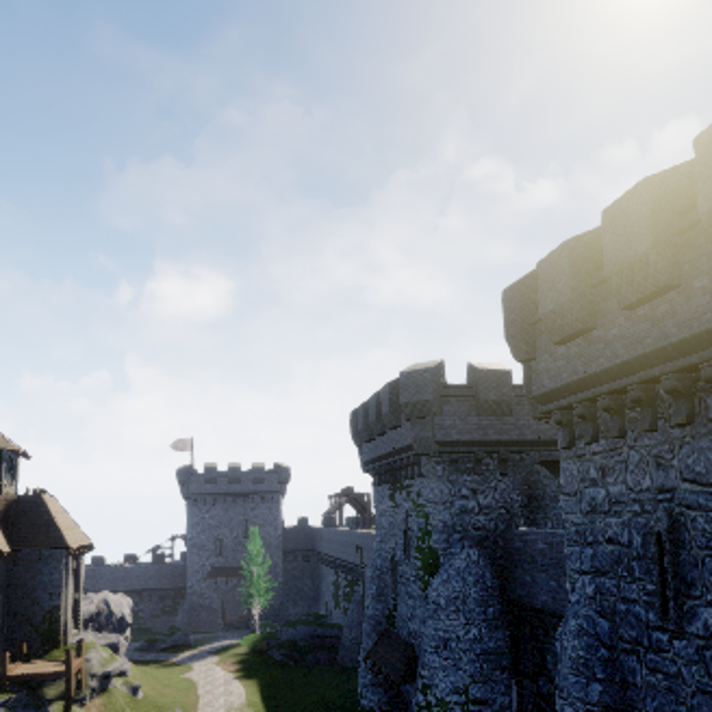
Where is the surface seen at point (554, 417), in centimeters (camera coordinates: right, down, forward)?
(447, 148, 1544)

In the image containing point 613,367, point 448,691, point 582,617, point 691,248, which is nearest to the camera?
point 691,248

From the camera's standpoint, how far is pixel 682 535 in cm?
1148

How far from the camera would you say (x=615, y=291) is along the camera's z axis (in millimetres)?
12395

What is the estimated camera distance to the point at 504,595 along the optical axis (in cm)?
2515

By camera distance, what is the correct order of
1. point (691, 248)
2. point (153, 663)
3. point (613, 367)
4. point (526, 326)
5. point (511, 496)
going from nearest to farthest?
point (691, 248) < point (613, 367) < point (526, 326) < point (511, 496) < point (153, 663)

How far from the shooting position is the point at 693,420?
37.3 feet

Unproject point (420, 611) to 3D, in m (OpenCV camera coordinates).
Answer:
(2.54, 10.17, 26.33)

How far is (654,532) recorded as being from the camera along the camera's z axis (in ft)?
39.6

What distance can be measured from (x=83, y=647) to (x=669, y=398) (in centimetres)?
3501

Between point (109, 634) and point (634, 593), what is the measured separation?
3932 centimetres

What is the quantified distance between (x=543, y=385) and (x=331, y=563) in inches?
2168

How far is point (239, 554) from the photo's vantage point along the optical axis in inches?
2836

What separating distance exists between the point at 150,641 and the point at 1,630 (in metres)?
22.8

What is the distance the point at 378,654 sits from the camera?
29483mm

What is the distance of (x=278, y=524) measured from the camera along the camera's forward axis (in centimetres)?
7359

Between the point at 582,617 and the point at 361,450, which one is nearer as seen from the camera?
the point at 582,617

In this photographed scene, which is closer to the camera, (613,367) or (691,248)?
(691,248)

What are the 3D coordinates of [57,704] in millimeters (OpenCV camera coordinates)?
(-15049, 17719, 33449)

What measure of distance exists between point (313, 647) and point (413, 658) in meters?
29.7

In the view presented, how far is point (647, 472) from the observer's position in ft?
41.2

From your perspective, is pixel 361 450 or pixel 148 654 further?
pixel 148 654

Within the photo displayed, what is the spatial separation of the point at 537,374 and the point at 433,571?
38.9 feet
